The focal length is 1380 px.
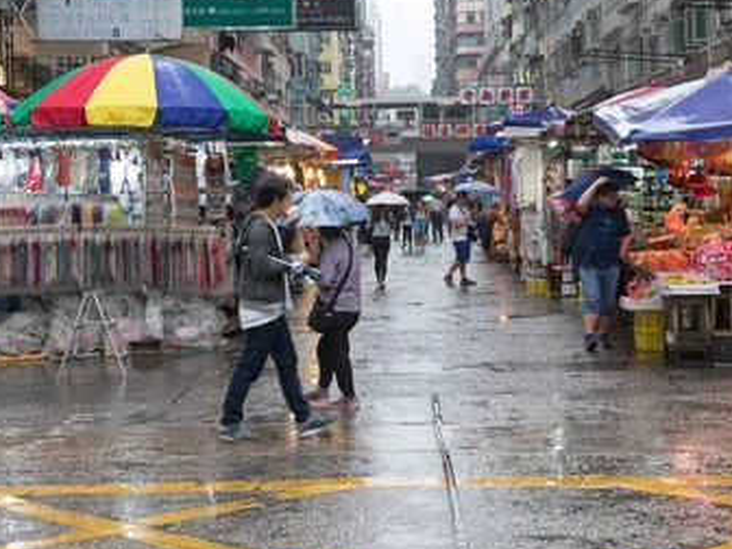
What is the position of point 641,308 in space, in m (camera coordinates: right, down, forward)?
(2.83, 0.35, 14.15)

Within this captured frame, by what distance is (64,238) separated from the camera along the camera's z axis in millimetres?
14946

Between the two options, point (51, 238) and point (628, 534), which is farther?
point (51, 238)

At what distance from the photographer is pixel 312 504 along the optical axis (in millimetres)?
7805

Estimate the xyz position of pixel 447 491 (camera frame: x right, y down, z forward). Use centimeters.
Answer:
(47, 125, 803)

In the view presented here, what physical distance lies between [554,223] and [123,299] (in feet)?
34.4

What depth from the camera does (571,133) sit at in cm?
2160

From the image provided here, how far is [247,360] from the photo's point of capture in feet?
32.3

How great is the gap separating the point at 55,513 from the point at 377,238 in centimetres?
1965

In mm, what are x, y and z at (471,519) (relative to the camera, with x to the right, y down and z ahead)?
(556, 1284, 7306)

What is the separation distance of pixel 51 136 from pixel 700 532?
37.9ft

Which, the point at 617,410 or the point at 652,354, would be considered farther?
the point at 652,354

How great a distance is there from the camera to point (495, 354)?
14.8m

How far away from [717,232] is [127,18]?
29.1 ft

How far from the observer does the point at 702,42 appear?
1292 inches

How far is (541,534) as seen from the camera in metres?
6.97

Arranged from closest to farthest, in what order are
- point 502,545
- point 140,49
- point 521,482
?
point 502,545, point 521,482, point 140,49

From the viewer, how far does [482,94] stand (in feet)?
215

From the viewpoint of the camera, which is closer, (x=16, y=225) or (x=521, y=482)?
(x=521, y=482)

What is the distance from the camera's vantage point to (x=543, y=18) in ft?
230

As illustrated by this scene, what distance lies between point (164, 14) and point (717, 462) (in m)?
12.9

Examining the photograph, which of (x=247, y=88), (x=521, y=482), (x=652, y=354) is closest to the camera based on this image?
(x=521, y=482)

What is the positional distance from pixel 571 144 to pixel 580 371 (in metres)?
11.1
